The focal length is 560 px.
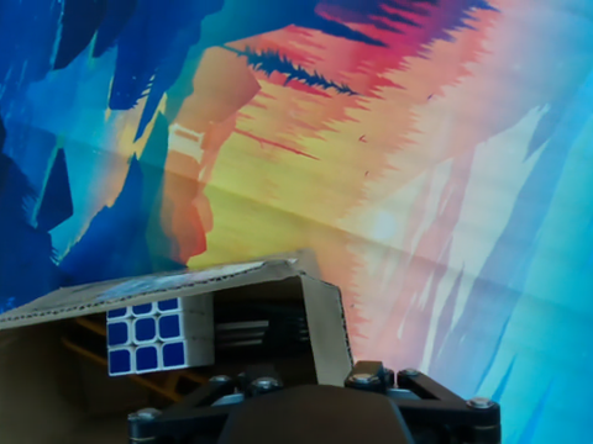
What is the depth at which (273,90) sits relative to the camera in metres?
0.443

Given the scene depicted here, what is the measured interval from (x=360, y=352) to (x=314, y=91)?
0.212m

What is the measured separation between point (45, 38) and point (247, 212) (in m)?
0.211

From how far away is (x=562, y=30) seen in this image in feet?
1.387

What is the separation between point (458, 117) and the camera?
43.3 cm

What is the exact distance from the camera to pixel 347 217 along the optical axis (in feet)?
1.458

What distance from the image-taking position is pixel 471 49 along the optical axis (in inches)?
16.90

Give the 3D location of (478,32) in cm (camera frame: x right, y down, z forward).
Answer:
(14.0, -14.6, 42.8)

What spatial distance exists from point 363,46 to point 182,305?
0.240m

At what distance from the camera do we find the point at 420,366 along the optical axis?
447 mm

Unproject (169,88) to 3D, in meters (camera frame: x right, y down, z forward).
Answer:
(-0.100, -0.106, 0.449)

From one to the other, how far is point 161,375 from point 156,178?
0.158m

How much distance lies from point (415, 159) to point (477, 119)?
0.057m

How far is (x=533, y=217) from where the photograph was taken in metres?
0.434

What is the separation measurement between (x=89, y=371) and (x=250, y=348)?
5.11 inches

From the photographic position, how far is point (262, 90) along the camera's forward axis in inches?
17.46

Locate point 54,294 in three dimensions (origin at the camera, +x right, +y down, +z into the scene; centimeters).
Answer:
(-18.8, 5.6, 44.3)

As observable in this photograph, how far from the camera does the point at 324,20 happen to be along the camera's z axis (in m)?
0.436
